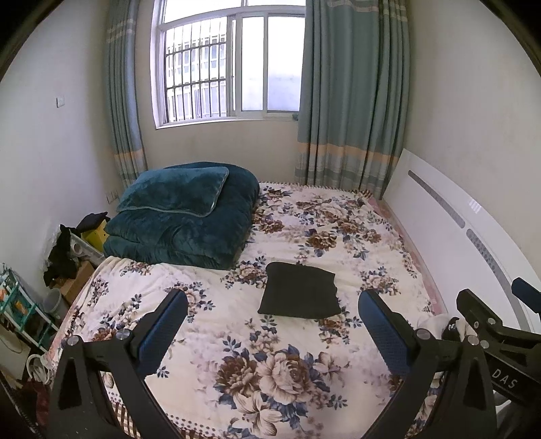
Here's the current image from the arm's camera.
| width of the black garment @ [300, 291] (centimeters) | 29.9 |
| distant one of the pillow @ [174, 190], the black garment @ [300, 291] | pillow |
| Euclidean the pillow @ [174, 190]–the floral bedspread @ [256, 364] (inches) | 38.1 |
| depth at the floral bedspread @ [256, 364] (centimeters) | 57.9 |
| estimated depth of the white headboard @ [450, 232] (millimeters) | 811 |
